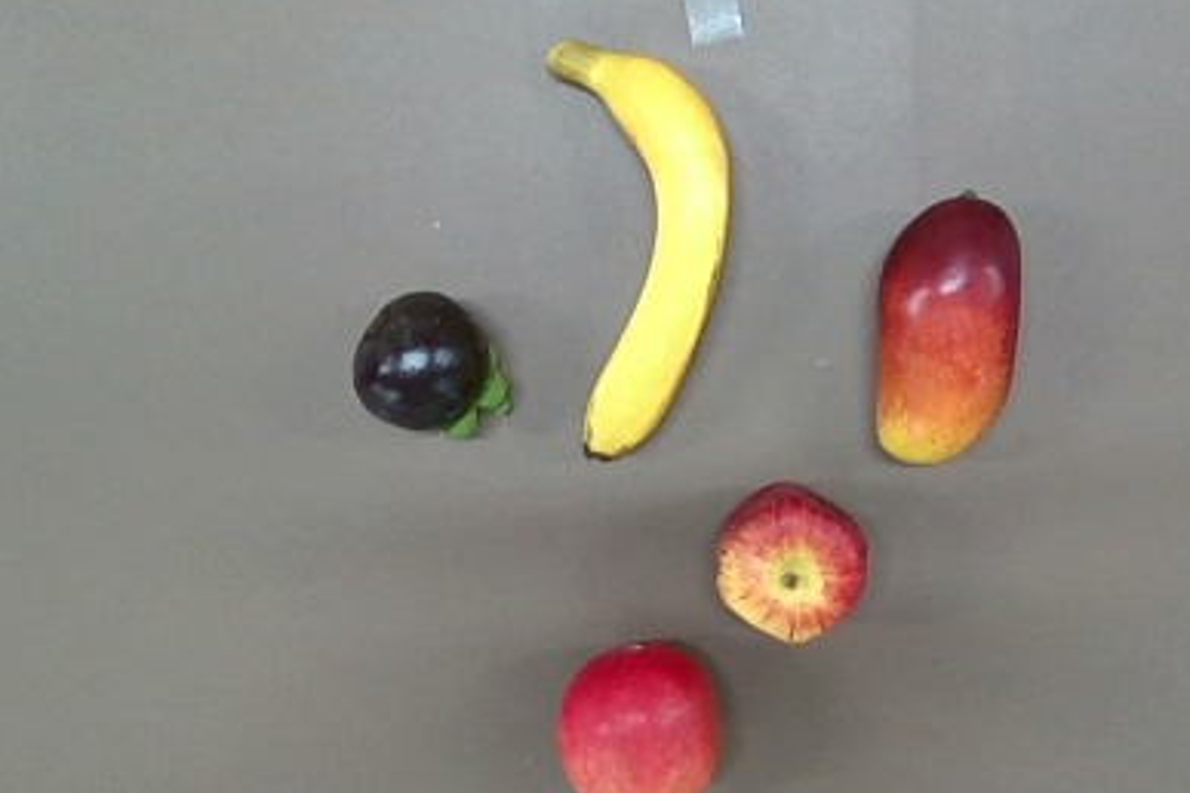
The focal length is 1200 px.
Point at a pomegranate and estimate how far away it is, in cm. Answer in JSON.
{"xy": [644, 708], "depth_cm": 53.9}
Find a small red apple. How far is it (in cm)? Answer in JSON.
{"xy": [791, 554], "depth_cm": 52.3}
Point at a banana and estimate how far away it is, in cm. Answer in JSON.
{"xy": [668, 124], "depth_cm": 52.1}
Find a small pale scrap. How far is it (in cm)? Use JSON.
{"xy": [711, 1], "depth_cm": 54.8}
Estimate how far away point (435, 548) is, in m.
0.59
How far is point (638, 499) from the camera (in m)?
0.58
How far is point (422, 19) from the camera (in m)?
0.55
